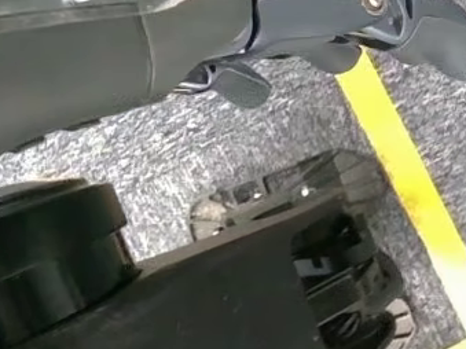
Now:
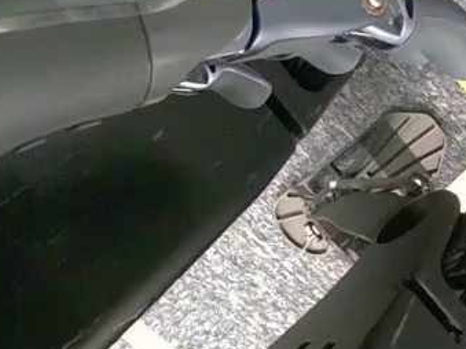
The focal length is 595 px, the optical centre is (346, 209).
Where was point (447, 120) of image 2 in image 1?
[421, 309]
